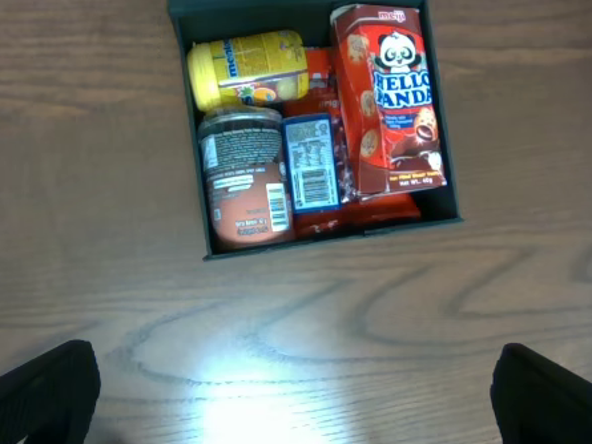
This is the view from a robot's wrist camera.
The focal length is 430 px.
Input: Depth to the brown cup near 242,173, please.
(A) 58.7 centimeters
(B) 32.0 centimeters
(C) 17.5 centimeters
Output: (B)
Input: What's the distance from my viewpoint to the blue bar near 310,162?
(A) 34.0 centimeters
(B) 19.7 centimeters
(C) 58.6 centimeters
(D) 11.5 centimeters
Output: (A)
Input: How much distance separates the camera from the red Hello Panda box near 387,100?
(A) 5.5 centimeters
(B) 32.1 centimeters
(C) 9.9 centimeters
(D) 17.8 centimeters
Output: (B)
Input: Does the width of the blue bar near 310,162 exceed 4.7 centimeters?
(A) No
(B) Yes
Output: (A)
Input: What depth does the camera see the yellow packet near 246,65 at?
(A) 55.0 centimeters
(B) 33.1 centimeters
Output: (B)
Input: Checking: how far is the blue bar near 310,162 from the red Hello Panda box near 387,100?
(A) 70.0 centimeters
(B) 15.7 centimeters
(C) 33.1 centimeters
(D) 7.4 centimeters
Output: (D)
